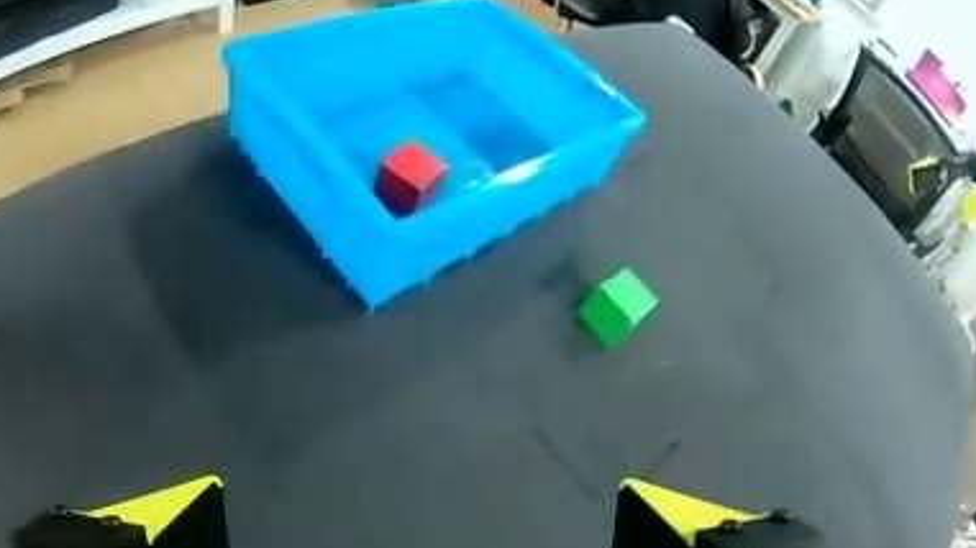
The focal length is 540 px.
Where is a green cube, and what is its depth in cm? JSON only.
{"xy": [613, 311], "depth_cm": 28.9}
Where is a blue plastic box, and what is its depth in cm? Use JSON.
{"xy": [454, 75], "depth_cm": 41.7}
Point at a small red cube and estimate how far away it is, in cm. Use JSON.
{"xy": [408, 175], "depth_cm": 29.5}
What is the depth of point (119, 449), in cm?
20.9
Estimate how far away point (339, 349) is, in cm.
26.5
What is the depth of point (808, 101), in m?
2.183
